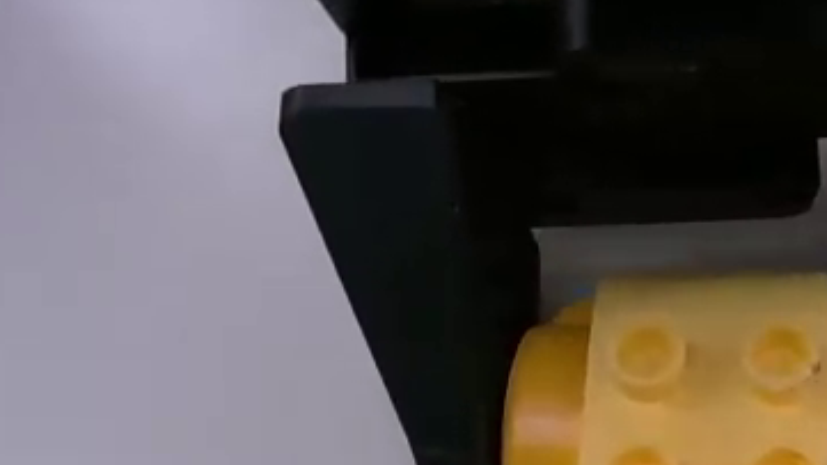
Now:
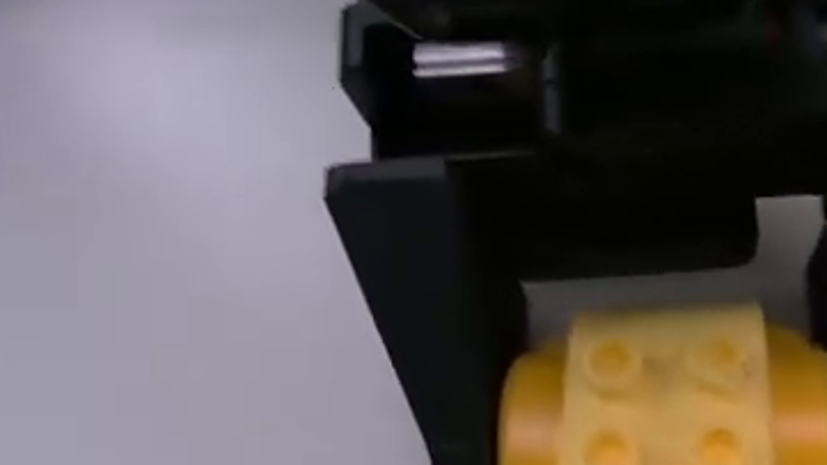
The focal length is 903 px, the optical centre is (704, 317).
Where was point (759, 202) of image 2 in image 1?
[823, 142]
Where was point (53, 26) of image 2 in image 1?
out of view
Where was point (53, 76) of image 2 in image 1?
out of view
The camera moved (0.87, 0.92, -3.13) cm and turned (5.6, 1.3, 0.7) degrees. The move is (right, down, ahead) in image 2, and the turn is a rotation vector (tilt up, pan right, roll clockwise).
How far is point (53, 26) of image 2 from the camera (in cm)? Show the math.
In image 1: out of view, so can't triangulate
Depth by eye ≈ 29.5 cm
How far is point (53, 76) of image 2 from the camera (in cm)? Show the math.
In image 1: out of view, so can't triangulate
Depth by eye ≈ 27.4 cm
